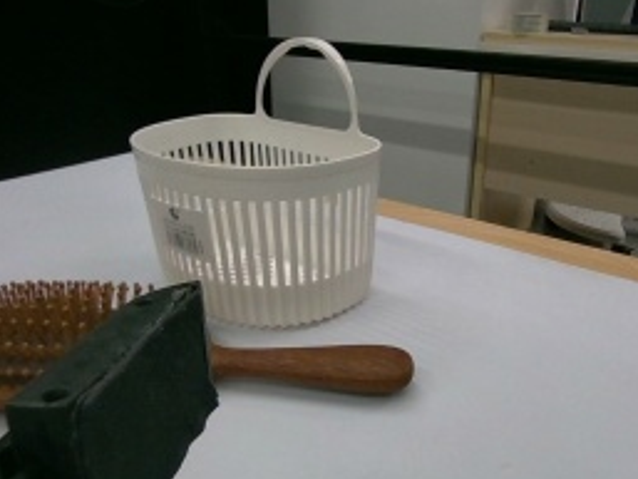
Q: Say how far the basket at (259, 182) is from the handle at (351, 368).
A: 4.2 inches
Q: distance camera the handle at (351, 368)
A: 10.5 inches
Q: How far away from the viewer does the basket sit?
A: 10.9 inches
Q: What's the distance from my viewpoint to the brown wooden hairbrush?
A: 10.4 inches
